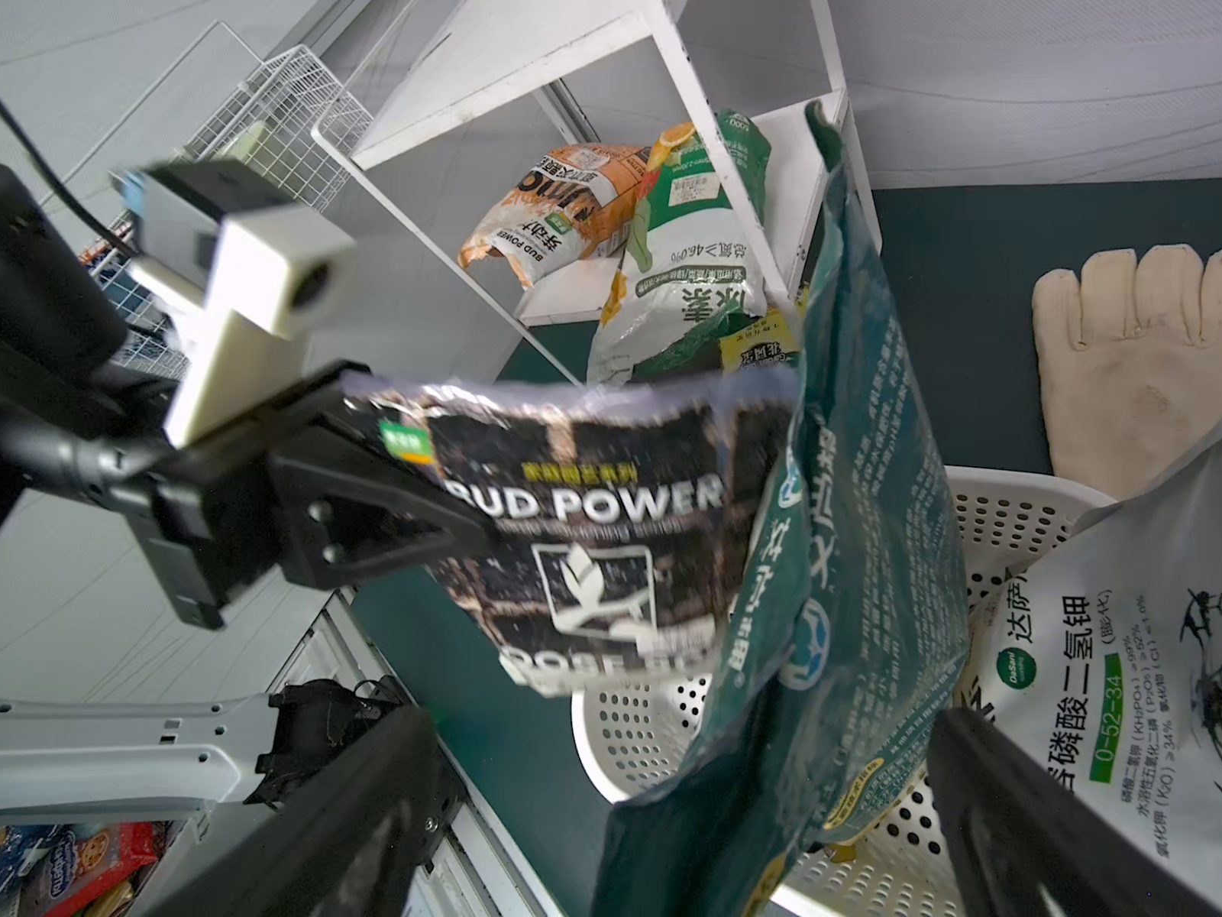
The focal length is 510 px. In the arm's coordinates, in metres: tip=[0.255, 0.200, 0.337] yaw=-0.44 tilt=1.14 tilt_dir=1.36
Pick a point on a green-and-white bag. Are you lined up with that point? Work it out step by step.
Green-and-white bag: pixel (686, 263)
Where the gripper would land if it went straight down: (901, 817)
Error right in the image ~ -0.043 m
Error up in the image ~ 0.290 m
Image right, in the arm's axes = (cos(yaw), sin(yaw)) = (cos(-0.44), sin(-0.44)) = (0.905, -0.426)
Image up, in the arm's axes = (-sin(yaw), cos(yaw)) = (0.426, 0.905)
Move = error right * image right + error up * image up = -0.043 * (0.905, -0.426) + 0.290 * (0.426, 0.905) = (0.085, 0.281) m
Goal = tip + move = (0.255, 0.200) + (0.085, 0.281) = (0.340, 0.481) m
Length of the move = sqrt(0.085**2 + 0.281**2) = 0.294 m
Lined up (within 0.02 m)? 0.294 >= 0.02, so no
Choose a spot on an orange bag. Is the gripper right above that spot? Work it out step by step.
Orange bag: pixel (557, 205)
Where the gripper would land if it went straight down: (901, 817)
Error right in the image ~ -0.135 m
Error up in the image ~ 0.366 m
Image right, in the arm's axes = (cos(yaw), sin(yaw)) = (cos(-0.44), sin(-0.44)) = (0.905, -0.426)
Image up, in the arm's axes = (-sin(yaw), cos(yaw)) = (0.426, 0.905)
Move = error right * image right + error up * image up = -0.135 * (0.905, -0.426) + 0.366 * (0.426, 0.905) = (0.034, 0.389) m
Goal = tip + move = (0.255, 0.200) + (0.034, 0.389) = (0.289, 0.589) m
Length of the move = sqrt(0.034**2 + 0.389**2) = 0.390 m
Lined up (within 0.02 m)? 0.390 >= 0.02, so no
